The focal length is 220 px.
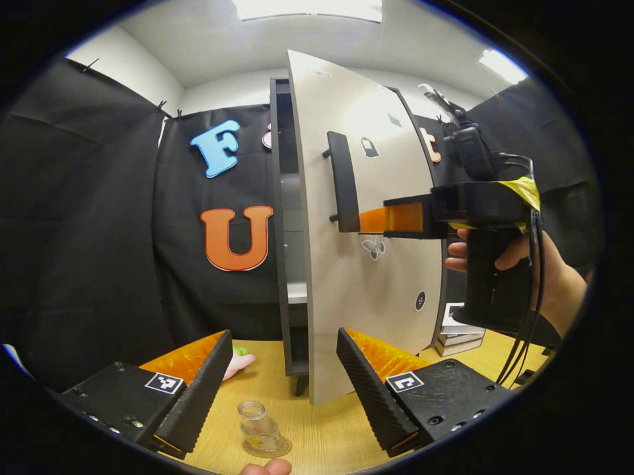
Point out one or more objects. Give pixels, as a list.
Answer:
- wooden table (324,435)
- small glass bottle (258,427)

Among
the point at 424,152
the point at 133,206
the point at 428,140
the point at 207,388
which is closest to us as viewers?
the point at 207,388

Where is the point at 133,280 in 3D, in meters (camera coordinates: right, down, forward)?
(-0.715, 0.198, 0.586)

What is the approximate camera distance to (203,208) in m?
0.80

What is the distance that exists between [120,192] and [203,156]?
1.428 feet

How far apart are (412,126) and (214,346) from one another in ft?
2.02

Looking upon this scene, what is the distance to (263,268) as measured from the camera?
31.47 inches

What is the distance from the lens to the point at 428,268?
395 mm

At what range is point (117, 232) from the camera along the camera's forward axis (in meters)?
0.54

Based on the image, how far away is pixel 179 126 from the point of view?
808 mm

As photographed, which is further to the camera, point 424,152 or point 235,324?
point 235,324

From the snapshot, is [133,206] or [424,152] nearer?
[424,152]

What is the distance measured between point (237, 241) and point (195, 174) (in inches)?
16.46

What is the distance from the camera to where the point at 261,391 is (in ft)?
1.37

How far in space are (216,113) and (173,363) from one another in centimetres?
123.1

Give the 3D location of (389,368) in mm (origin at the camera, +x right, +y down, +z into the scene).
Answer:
(41, 77, 86)

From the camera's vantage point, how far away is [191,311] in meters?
0.76

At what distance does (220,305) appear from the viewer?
771 millimetres
